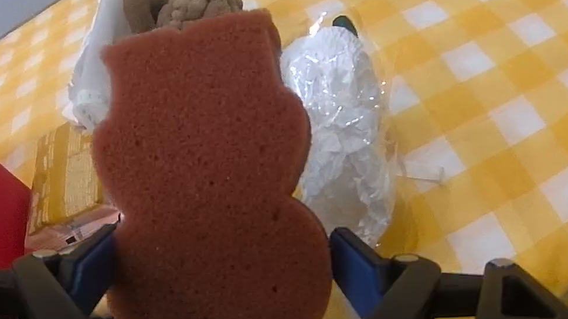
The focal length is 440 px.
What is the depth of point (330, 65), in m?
0.204
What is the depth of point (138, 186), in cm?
11.7
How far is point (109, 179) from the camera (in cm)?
11.9
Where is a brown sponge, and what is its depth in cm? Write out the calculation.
Location: (202, 141)
Opposite edges: (108, 193), (301, 172)
Span in the image = sqrt((301 - 108)^2 + (193 - 172)^2) = 194 px
Physical span ≈ 5.3 cm
Distance from the camera = focal length * physical span / span in the image = 440 * 5.3 / 194 = 12.0 cm
